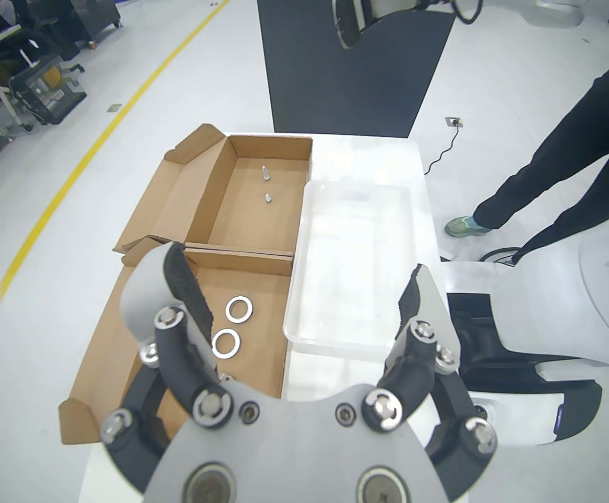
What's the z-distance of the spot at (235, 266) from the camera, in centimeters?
45.0 centimeters, roughly.

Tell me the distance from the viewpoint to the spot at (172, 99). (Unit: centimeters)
Around 202.2 centimeters.

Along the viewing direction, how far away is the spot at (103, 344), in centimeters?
Approximately 48.0 centimeters.

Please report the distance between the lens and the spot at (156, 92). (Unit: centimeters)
209.1 centimeters or so.

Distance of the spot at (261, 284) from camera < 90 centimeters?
yep

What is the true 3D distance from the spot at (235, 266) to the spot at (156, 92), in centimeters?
Approximately 259.1 centimeters.

